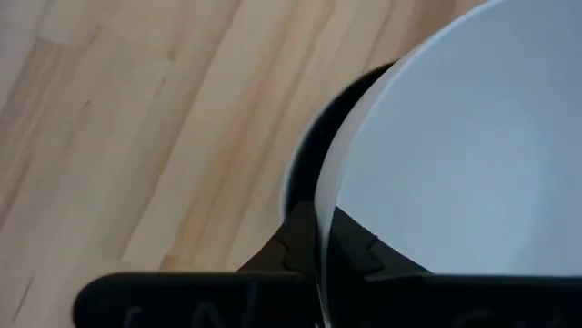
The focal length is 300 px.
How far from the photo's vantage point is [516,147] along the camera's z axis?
0.128 meters

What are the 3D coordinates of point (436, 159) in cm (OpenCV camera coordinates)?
(5.8, -0.3, 11.8)

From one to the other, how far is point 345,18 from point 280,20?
4.6 cm

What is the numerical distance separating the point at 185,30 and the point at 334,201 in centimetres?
15.7

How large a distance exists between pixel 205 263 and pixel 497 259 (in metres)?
0.161

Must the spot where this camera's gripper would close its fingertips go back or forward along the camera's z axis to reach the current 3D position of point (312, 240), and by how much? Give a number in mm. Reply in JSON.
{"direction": "back", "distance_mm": 35}

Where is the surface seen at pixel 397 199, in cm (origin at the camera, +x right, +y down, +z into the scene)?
(4.1, 1.3, 11.6)

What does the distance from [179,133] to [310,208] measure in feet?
0.394

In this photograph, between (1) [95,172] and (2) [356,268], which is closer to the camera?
(2) [356,268]

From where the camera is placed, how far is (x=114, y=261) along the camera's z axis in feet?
0.579

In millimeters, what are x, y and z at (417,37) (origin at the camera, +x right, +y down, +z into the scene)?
(91, -95, 214)

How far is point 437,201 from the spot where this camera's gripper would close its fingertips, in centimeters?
5.3

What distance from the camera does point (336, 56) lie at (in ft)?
0.662

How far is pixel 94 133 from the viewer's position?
0.566 feet

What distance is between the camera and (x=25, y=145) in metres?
0.166

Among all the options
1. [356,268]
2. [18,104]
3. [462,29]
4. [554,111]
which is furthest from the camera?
[18,104]

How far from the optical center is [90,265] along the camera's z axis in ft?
0.571

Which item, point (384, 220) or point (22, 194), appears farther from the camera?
point (22, 194)

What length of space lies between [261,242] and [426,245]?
0.348ft

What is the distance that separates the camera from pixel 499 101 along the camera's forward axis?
11.8 centimetres

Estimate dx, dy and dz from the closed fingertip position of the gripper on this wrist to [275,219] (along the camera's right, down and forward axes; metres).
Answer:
(-0.022, 0.016, 0.087)

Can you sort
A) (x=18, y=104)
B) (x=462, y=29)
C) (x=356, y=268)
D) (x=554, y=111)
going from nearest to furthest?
(x=356, y=268), (x=462, y=29), (x=554, y=111), (x=18, y=104)

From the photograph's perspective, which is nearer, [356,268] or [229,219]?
[356,268]

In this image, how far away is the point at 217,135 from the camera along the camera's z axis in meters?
0.187

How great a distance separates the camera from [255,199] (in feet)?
0.634

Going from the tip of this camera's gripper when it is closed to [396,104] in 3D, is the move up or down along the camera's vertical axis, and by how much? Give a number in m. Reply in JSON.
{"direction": "up", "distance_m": 0.041}

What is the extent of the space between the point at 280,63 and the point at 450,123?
11.8 centimetres
